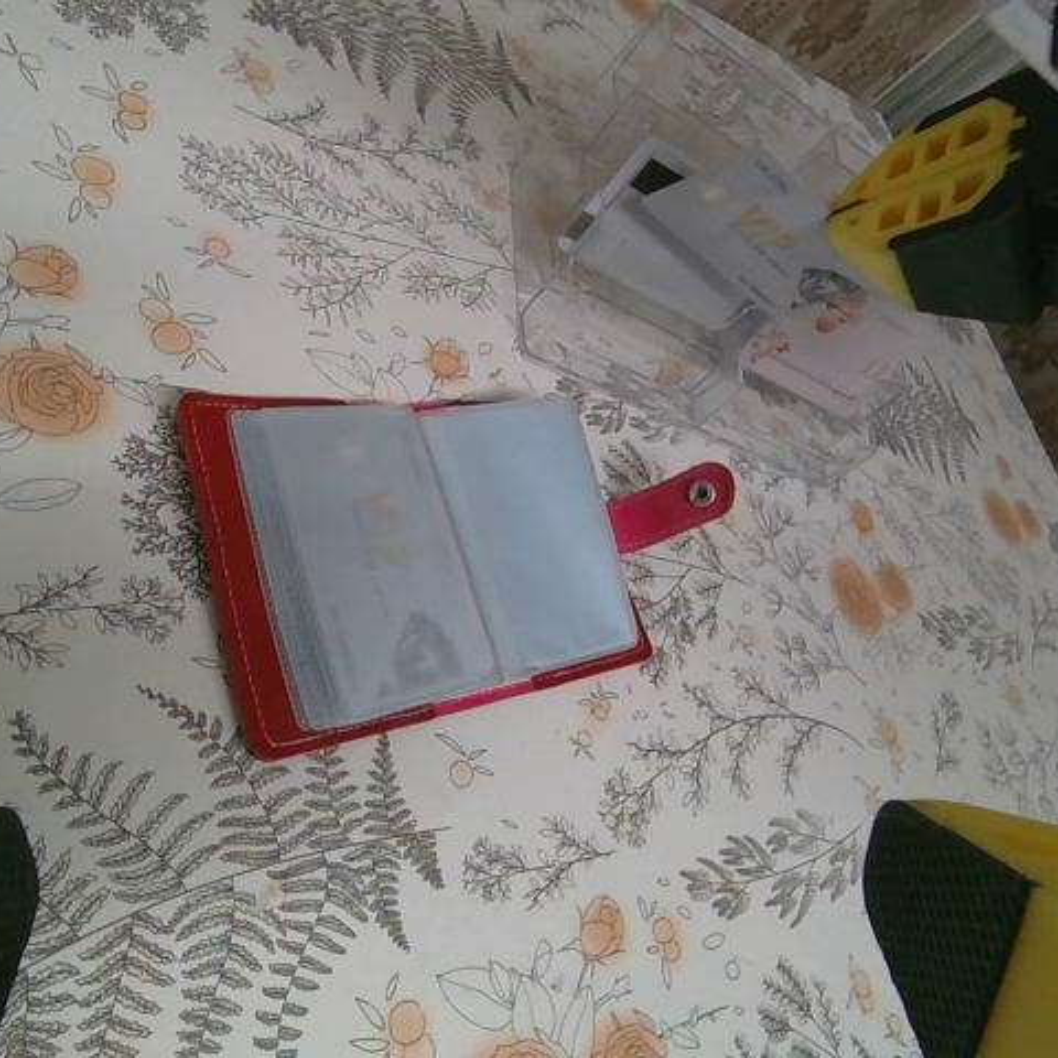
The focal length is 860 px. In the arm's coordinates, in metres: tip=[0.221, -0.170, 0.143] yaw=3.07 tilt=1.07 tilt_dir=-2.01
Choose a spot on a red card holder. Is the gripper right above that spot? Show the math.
Red card holder: at (695, 497)
Going straight down, the gripper lands at: (120, 927)
Gap right in the picture ~ 0.180 m
Gap up in the picture ~ 0.152 m
Picture right, in the arm's axes = (cos(yaw), sin(yaw)) = (cos(3.07), sin(3.07)) = (-0.997, 0.072)
Picture up, in the arm's axes = (-sin(yaw), cos(yaw)) = (-0.072, -0.997)
Move = gap right * picture right + gap up * picture up = 0.180 * (-0.997, 0.072) + 0.152 * (-0.072, -0.997) = (-0.190, -0.139) m
Target = tip + move = (0.221, -0.170) + (-0.190, -0.139) = (0.031, -0.309) m
Length of the move = sqrt((-0.190)**2 + (-0.139)**2) = 0.235 m
Lined up (within 0.02 m)? 0.235 >= 0.02, so no
